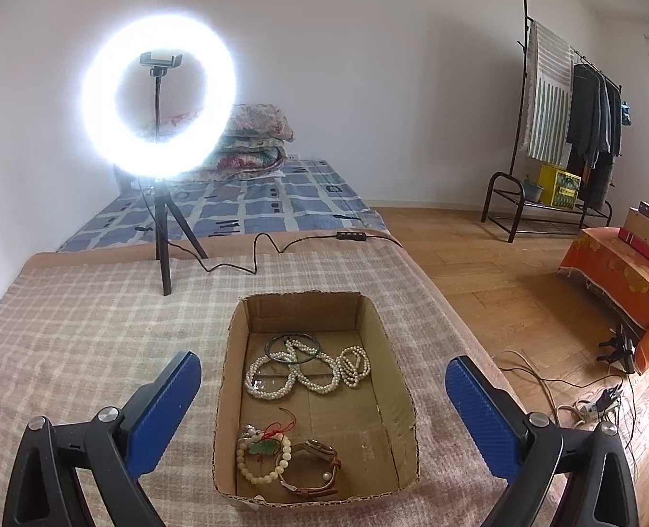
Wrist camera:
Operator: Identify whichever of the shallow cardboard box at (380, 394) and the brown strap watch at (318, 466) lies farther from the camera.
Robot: the shallow cardboard box
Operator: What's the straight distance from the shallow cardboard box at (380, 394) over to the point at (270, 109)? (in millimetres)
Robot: ~1145 mm
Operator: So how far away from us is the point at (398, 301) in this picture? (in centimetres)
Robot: ~47.6 cm
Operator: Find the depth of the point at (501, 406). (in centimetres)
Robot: ~6.9 cm
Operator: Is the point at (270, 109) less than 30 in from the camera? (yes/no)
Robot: no
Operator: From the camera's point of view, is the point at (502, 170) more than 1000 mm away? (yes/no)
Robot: yes
